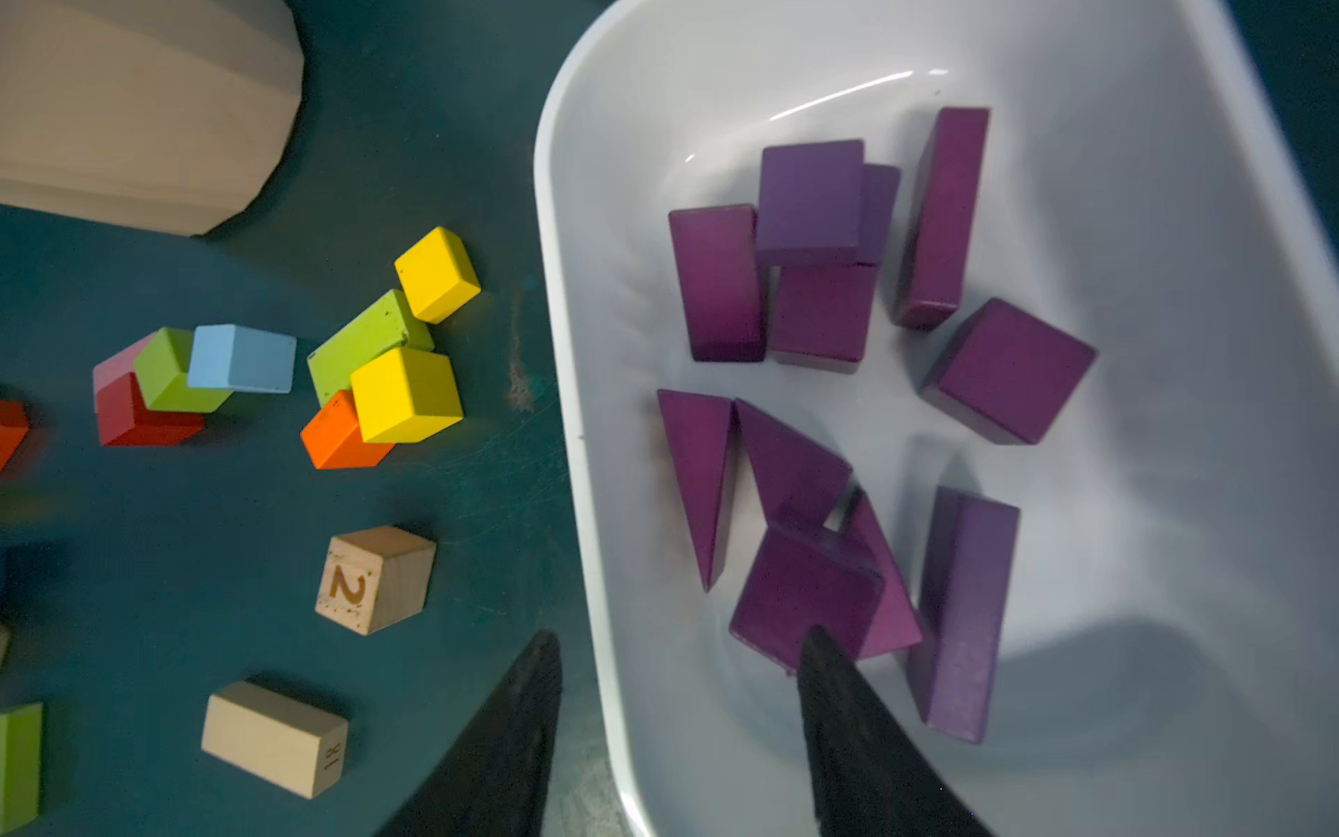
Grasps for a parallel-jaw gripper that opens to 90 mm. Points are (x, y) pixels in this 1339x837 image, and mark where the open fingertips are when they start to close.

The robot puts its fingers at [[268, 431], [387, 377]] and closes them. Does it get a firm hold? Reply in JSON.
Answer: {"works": false, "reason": "finger_hits_object"}

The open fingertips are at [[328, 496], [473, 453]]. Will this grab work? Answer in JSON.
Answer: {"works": false, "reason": "slips"}

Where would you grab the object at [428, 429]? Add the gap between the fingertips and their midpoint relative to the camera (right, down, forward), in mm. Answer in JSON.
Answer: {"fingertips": [[359, 363], [402, 499]], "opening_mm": 69, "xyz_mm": [-139, 16, 225]}

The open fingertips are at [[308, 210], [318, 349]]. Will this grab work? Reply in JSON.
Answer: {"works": false, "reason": "misses"}

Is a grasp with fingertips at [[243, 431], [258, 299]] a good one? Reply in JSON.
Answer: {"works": true}

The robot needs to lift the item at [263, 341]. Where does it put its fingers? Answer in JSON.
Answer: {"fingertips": [[256, 296], [263, 438]]}

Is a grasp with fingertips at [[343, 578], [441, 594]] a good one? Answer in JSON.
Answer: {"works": true}

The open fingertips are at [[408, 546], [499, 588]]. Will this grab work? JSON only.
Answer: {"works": false, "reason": "finger_hits_object"}

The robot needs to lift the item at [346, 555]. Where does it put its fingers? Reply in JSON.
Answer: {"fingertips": [[339, 527], [464, 570]]}

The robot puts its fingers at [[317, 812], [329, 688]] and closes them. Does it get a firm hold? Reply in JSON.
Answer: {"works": true}

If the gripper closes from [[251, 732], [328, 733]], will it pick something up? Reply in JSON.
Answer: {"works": false, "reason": "too_narrow"}

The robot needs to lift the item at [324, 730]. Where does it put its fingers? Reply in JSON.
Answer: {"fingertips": [[274, 800], [293, 662]]}

